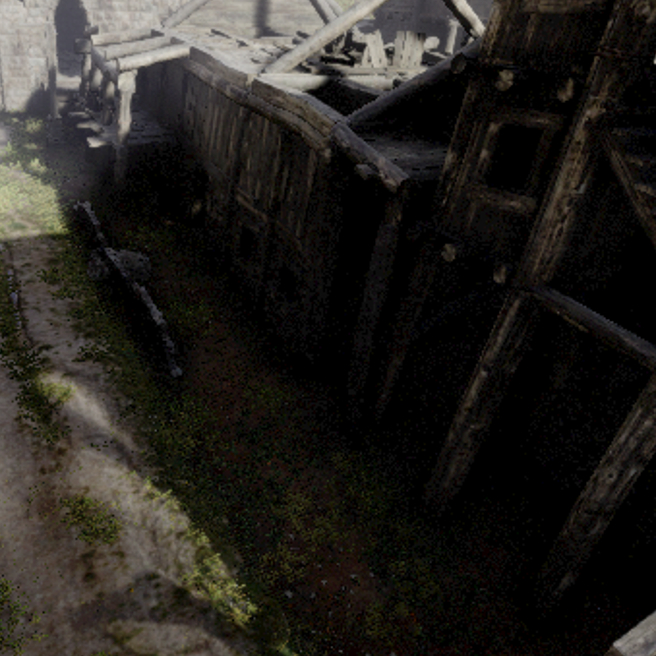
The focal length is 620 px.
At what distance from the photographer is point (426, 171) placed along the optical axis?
40.7 ft

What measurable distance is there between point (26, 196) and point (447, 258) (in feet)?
52.0

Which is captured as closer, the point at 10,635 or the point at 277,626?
the point at 10,635

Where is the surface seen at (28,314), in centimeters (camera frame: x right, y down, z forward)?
(-783, -35, 1502)

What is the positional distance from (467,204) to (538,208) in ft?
4.33

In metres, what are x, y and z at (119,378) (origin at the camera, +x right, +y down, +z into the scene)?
(-4.86, 1.17, 13.71)

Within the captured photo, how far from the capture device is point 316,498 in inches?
483

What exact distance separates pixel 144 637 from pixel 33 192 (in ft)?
54.4

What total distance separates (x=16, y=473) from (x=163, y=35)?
665 inches

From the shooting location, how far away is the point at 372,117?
1319 cm

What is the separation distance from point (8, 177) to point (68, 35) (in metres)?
15.1

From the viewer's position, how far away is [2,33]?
2544 centimetres

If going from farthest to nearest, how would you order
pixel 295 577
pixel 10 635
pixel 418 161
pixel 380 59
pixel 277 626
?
pixel 380 59 > pixel 418 161 > pixel 295 577 > pixel 277 626 > pixel 10 635

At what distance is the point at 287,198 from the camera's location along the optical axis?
49.5ft

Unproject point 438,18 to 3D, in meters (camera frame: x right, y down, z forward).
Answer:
(4.73, -14.00, 28.99)

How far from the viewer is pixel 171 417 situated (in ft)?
43.5

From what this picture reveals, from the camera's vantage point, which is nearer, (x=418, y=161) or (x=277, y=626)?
(x=277, y=626)

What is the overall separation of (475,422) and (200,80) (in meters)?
13.7

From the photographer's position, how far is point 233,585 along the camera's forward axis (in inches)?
396

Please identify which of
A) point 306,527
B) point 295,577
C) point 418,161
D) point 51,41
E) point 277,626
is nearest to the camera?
point 277,626

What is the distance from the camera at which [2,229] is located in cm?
1826

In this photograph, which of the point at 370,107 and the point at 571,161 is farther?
the point at 370,107

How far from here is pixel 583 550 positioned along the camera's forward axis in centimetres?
1002
